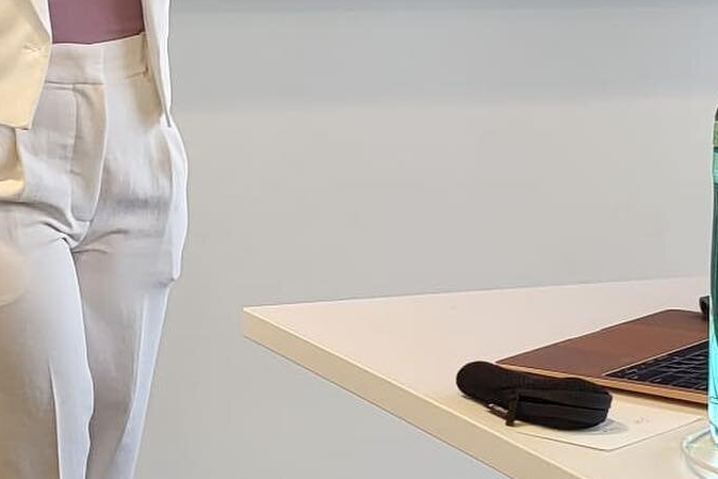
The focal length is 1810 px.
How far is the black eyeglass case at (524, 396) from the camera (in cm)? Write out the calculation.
Edge pixels: (456, 384), (609, 412)
True size: about 11.7 cm
Apparent size = sqrt((609 - 456)^2 + (412 - 384)^2) = 156 px
Distance = focal length * true size / apparent size = 1810 * 11.7 / 156 = 135.8 cm
